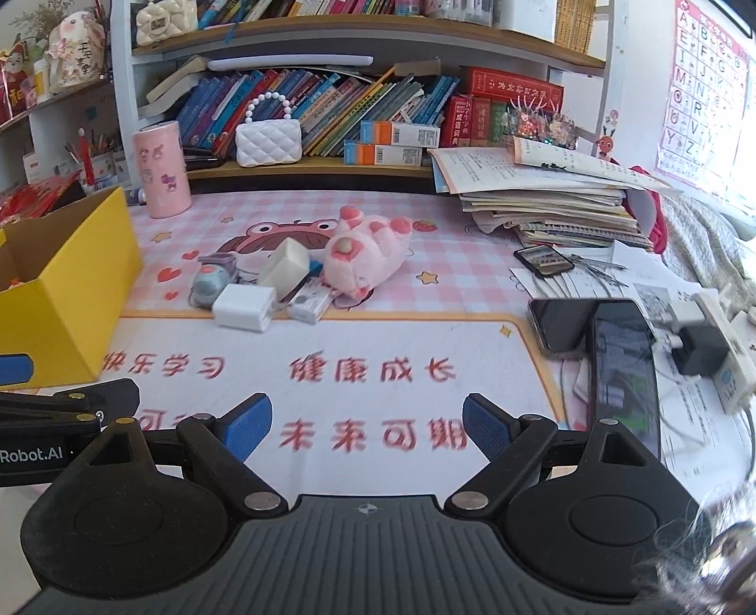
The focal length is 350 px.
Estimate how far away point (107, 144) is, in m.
0.707
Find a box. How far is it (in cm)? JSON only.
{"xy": [382, 133], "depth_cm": 58.1}
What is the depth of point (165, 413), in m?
0.245
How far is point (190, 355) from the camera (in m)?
0.296
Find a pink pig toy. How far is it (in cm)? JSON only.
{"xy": [366, 248], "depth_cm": 33.0}
